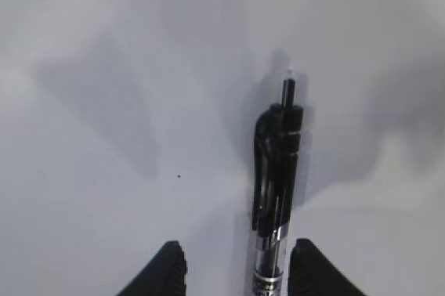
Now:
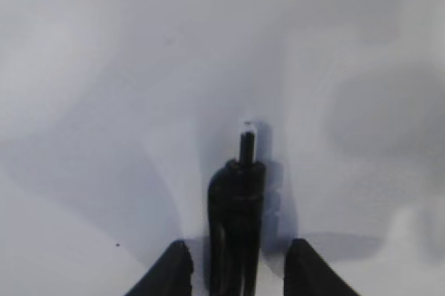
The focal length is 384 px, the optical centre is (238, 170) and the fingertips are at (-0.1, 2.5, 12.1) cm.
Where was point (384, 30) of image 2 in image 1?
out of view
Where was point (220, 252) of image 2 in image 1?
[262, 181]
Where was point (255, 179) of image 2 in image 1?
[295, 119]
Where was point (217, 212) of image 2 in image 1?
[261, 146]
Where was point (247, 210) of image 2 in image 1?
[286, 144]
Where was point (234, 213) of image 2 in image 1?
[276, 146]
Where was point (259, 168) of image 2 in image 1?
[298, 110]
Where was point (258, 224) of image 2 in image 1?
[294, 158]
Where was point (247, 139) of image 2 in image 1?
[289, 85]
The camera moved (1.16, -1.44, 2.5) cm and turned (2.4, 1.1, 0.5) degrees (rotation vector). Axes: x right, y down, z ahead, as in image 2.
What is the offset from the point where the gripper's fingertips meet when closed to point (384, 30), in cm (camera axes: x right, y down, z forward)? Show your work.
In image 1: out of view, so can't triangulate
Depth by eye ≈ 10.2 cm
Right of the camera = (x − centre x) × depth ÷ focal length = (384 − 238) × 10.2 ÷ 384 = 3.9 cm
Down from the camera = (y − centre y) × depth ÷ focal length = (30 − 170) × 10.2 ÷ 384 = -3.7 cm
Offset = (right, down, depth) − fingertips = (3.9, -3.7, 10.2) − (-0.1, 2.5, 12.1) = (4.0, -6.2, -1.9) cm
Between the fingers? no
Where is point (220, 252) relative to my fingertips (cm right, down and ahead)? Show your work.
In image 1: (262, 181)
Lens distortion: small
Corrected for the turn = (262, 181) rotated by (-2.4, -1.1, -0.5) degrees = (255, 197)
Shift in y = 197 − 252 = -55 px
Pixels from centre = 197 − 170 = 27 px
Depth = (focal length × move down − pixels from centre × move ahead) ÷ shift = (384 × (-1.44) − 27 × 2.5) ÷ (-55) = (-552.96 − 67.5) ÷ (-55) = -620.46 ÷ (-55) = 11.3 cm
Right of the camera = (x − centre x) × depth ÷ focal length = (220 − 238) × 11.3 ÷ 384 = -0.5 cm
Down from the camera = (y − centre y) × depth ÷ focal length = (252 − 170) × 11.3 ÷ 384 = 2.4 cm
Offset = (right, down, depth) − fingertips = (-0.5, 2.4, 11.3) − (-0.1, 2.5, 12.1) = (-0.4, -0.1, -0.8) cm
Between the fingers? yes
